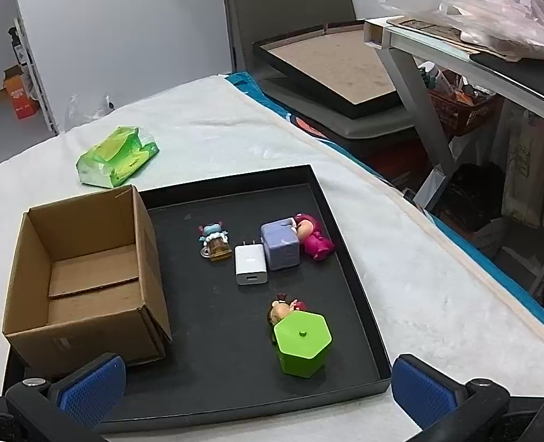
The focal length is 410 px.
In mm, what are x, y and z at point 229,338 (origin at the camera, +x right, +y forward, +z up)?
(-47, 447, -130)

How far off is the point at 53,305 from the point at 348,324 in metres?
0.369

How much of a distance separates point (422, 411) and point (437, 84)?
75.6 cm

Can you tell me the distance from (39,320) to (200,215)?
271 millimetres

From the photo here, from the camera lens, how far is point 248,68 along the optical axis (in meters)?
1.064

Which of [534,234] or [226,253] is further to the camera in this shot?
[534,234]

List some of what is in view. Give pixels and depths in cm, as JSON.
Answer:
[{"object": "plastic bag", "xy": [474, 11], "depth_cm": 46.4}]

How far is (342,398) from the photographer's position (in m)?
0.377

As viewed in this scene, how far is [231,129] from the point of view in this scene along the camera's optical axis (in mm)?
801

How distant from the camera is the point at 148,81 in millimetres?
1847

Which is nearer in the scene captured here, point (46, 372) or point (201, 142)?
point (46, 372)

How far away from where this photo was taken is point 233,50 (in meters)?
1.980

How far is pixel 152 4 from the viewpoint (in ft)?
5.382

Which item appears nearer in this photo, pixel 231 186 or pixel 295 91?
pixel 231 186

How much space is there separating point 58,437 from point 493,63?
0.554m

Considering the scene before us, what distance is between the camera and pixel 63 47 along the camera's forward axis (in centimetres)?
152.1

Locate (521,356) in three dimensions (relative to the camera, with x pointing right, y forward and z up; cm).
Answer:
(28.5, 39.1, -14.6)

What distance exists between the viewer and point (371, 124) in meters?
0.827
